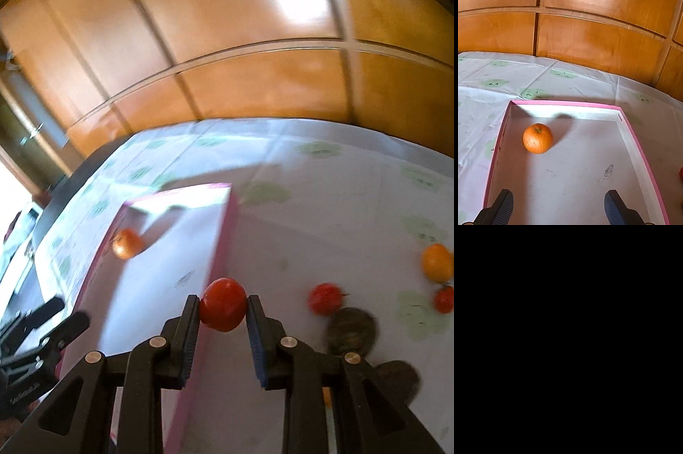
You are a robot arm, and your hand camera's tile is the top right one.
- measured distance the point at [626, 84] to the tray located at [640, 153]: 26.9 cm
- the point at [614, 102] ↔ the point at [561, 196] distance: 23.9 cm
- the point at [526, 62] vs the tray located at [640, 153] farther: The point at [526, 62]
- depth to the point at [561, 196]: 17.7 cm
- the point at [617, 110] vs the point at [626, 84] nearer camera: The point at [617, 110]
